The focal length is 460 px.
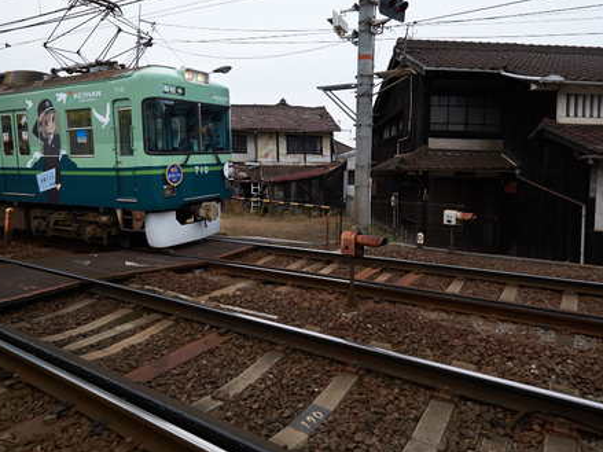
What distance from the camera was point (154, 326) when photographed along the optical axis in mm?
5170

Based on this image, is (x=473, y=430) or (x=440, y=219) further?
(x=440, y=219)

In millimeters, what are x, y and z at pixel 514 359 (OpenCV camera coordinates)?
(1977, 1234, 4417)

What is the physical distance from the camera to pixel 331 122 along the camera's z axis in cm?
2833

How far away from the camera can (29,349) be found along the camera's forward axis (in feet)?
13.9

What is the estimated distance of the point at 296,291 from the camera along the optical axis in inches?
257

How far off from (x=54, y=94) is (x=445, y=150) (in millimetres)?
11149

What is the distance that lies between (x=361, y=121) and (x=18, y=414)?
8.90m

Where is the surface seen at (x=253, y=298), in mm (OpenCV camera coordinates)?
(-659, 975, 6203)

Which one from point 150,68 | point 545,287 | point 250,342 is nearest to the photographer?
point 250,342

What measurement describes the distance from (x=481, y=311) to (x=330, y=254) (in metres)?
3.12

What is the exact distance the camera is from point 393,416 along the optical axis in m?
3.49

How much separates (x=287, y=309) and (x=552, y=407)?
305 centimetres

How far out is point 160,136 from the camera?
27.1ft

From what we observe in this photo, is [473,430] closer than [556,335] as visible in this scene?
Yes

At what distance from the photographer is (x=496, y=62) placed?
1403 cm

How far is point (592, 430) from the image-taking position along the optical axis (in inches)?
130

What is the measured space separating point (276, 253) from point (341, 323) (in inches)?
153

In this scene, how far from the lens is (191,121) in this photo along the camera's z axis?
29.3 feet

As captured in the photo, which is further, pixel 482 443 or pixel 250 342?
pixel 250 342

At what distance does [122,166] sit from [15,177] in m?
3.51

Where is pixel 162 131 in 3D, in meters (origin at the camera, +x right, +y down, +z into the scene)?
(-2.58, -1.76, 8.30)

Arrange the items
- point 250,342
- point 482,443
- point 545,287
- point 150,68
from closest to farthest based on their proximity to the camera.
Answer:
point 482,443, point 250,342, point 545,287, point 150,68
